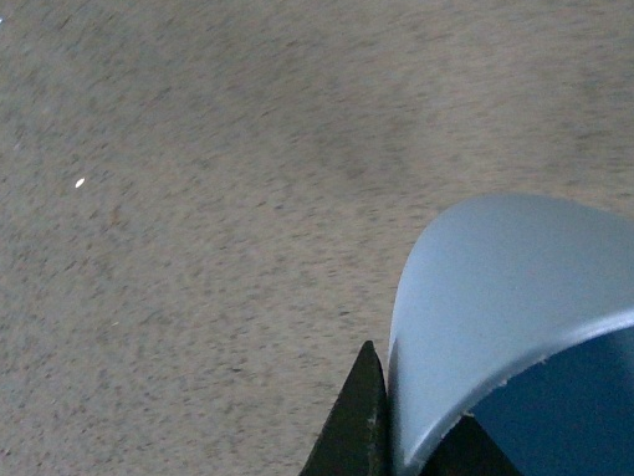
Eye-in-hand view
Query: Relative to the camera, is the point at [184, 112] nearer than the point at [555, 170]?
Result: No
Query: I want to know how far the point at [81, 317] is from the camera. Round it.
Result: 0.30 m
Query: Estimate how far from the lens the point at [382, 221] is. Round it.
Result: 0.27 m
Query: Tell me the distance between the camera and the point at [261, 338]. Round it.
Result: 0.28 m
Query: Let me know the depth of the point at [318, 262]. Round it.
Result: 0.28 m
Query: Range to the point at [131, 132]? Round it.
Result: 0.30 m
